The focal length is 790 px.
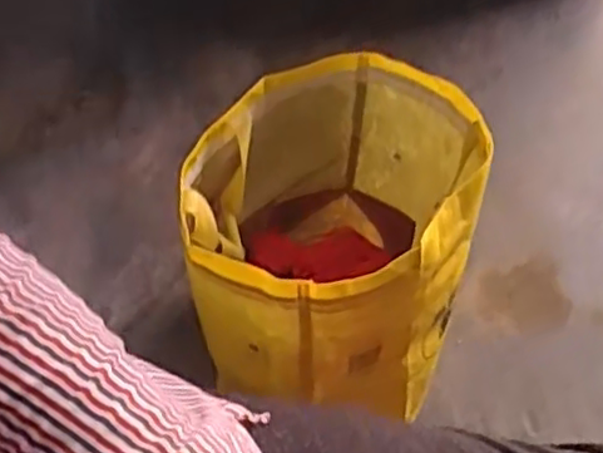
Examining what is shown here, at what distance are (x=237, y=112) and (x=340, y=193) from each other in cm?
21.8

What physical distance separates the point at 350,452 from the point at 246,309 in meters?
0.225

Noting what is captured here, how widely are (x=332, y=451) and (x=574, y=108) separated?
722 millimetres

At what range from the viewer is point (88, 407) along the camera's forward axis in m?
0.257

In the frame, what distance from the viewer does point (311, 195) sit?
2.673ft

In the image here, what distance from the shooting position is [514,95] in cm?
99.8

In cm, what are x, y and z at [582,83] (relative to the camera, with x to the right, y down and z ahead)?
(35.6, -18.1, 98.6)

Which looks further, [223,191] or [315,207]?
[315,207]

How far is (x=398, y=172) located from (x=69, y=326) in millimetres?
538

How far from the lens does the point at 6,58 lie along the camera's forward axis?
142.9 cm

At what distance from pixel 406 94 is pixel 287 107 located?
107 millimetres

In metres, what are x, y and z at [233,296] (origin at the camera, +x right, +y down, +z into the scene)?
(-0.049, 0.051, 0.579)

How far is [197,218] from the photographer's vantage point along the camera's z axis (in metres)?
0.598

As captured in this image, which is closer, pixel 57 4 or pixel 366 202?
pixel 366 202

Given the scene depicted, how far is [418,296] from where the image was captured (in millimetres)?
605

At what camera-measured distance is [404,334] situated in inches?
24.57

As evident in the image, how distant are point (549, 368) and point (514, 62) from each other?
0.428 meters

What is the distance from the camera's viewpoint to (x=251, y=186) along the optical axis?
29.10 inches

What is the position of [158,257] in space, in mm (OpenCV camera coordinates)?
(-150, 33, 838)

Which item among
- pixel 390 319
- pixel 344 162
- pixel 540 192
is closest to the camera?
pixel 390 319

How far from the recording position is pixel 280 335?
1.922 feet

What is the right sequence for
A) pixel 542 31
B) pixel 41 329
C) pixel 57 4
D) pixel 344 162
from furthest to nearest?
pixel 57 4 > pixel 542 31 > pixel 344 162 > pixel 41 329

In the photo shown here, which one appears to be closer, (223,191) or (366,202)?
(223,191)
